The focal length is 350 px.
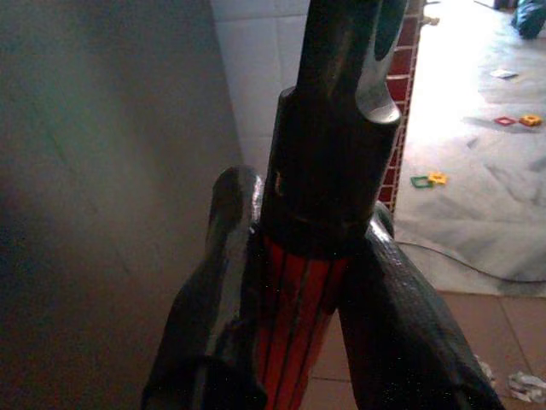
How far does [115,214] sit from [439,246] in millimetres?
985

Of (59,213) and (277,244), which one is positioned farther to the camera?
(59,213)

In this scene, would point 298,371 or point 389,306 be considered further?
point 298,371

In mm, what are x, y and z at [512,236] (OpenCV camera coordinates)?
(719, 103, 1052)

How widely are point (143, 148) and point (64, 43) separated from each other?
0.391ft

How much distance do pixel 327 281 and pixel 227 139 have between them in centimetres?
58.2

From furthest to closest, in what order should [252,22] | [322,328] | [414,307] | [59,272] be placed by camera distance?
[252,22]
[59,272]
[322,328]
[414,307]

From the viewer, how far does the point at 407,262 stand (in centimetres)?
6.9

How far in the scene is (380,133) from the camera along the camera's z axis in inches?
2.36

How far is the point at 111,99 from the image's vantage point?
11.94 inches

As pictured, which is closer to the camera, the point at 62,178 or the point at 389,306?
the point at 389,306

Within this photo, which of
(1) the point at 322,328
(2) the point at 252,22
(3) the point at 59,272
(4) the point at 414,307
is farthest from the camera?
(2) the point at 252,22

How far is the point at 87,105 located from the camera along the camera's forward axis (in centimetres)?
27.4

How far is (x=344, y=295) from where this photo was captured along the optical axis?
0.075 meters

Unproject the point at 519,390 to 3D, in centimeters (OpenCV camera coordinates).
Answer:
(51.1, 39.6, 72.8)

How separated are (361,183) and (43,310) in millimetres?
252

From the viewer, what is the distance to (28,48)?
0.223 metres

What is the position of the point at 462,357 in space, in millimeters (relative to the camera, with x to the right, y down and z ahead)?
(31, 25, 56)

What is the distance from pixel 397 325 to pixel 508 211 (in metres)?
1.308

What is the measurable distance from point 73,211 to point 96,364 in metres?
0.127

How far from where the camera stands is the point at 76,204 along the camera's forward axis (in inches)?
10.27

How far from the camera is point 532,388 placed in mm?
722

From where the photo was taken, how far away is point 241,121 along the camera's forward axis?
2.360ft
